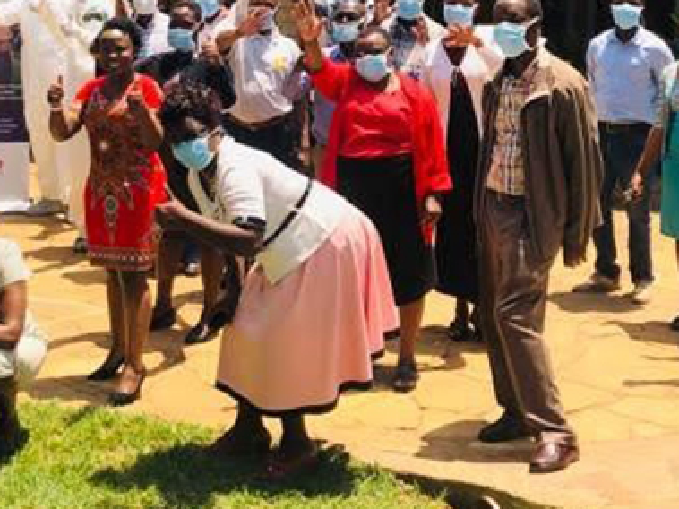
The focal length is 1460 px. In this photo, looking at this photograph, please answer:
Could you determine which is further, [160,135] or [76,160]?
[76,160]

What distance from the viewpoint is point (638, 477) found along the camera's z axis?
5.89 m

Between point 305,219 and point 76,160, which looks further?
point 76,160

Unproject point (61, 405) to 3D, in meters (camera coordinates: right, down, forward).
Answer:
(-1.25, 0.69, 6.55)

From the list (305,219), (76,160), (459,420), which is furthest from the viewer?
(76,160)

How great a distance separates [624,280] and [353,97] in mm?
3116

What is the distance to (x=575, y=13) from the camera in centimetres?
1810

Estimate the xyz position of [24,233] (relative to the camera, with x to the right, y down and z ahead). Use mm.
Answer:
(-2267, -146, 10375)

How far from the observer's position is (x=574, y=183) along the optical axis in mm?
5913

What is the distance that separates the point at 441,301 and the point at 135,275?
2.65 m

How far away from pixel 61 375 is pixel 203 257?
116 centimetres

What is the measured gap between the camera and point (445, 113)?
8.07 meters

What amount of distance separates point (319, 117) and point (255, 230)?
12.7 ft

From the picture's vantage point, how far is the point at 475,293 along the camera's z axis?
7.72m

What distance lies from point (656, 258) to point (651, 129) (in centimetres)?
169

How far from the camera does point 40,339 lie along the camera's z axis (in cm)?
597

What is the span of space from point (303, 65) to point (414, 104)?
2.71 ft

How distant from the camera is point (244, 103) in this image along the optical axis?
8.26 metres

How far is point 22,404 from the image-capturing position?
655cm

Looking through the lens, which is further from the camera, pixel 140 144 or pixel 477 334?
pixel 477 334

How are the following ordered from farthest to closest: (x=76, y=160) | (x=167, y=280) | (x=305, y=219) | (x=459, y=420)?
(x=76, y=160)
(x=167, y=280)
(x=459, y=420)
(x=305, y=219)

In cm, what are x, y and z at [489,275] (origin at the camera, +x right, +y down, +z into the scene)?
(62, 8, 616)

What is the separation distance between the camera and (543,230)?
5897mm
